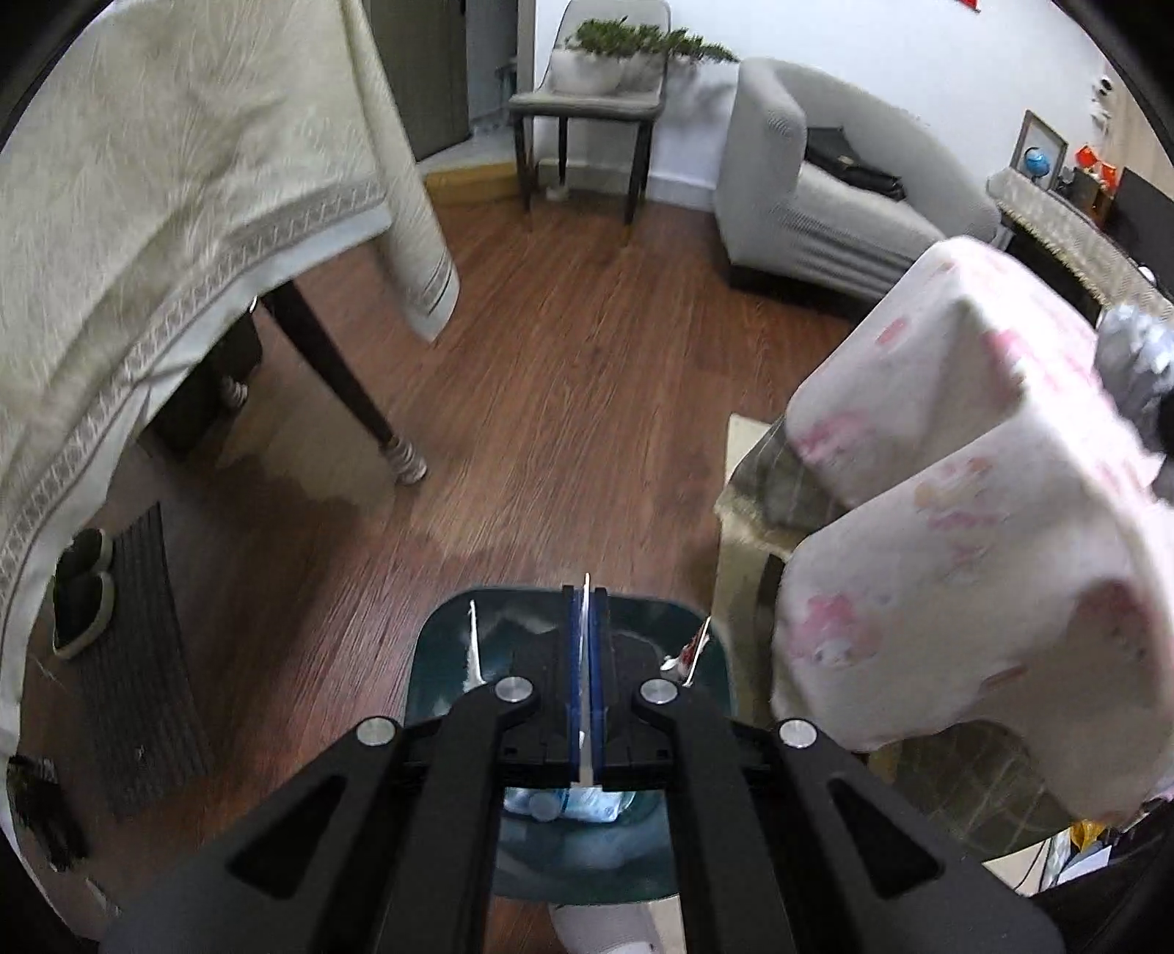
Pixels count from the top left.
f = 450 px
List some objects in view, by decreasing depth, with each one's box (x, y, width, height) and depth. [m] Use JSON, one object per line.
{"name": "gray chair", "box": [508, 0, 163, 226], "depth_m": 0.842}
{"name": "black bag", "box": [805, 127, 101, 74], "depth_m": 0.839}
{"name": "clear plastic bottle", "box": [504, 787, 131, 37], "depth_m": 0.433}
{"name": "dark green trash bin", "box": [405, 587, 327, 318], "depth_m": 0.399}

